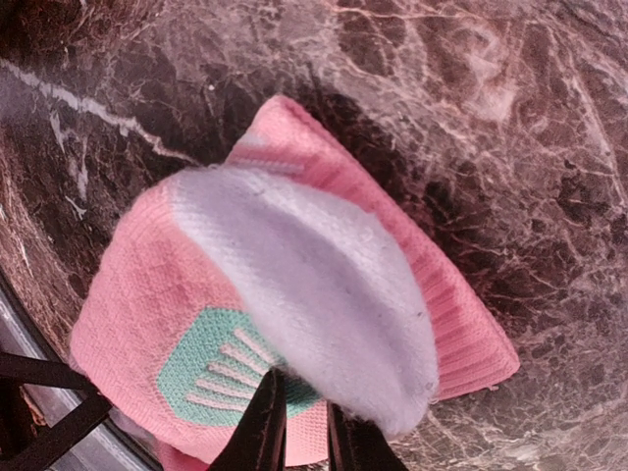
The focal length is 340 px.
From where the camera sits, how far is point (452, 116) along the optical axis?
0.060 m

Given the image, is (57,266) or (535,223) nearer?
(535,223)

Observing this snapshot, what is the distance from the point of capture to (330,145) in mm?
69

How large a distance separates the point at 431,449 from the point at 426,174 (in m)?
0.094

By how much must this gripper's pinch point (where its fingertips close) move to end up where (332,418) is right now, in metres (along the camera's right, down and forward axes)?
(0.006, -0.009, -0.022)

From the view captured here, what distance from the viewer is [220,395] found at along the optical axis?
9.8 cm

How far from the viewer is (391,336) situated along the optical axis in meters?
0.067

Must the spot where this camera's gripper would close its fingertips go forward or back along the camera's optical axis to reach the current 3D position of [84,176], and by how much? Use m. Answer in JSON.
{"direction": "forward", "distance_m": 0.020}

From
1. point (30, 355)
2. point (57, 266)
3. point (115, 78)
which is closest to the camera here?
point (115, 78)

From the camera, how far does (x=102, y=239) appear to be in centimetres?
12.2

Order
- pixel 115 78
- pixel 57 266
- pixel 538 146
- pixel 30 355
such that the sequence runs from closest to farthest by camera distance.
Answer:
pixel 538 146 < pixel 115 78 < pixel 57 266 < pixel 30 355

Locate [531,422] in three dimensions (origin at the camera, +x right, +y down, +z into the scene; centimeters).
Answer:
(7.0, 5.8, 7.6)

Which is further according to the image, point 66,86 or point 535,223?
point 66,86

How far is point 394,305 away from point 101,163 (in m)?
0.109

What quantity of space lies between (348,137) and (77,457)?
2.614 ft

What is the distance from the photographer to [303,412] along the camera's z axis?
0.075 metres

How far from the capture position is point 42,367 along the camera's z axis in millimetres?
105

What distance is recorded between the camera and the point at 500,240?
0.213 ft

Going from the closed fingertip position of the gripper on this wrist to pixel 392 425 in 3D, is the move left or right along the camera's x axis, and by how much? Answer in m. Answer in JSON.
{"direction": "right", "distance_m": 0.019}

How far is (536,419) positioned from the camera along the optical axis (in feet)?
0.247

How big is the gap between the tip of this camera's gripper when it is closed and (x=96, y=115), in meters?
0.121

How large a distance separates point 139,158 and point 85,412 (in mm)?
106

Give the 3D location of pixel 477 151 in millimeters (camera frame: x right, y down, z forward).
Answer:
(35, -17, 61)

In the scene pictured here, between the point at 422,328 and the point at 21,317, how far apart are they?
14.03 inches

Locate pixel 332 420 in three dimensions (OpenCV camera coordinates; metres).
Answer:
(0.006, 0.044, 0.071)

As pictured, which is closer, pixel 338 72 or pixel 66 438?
pixel 338 72
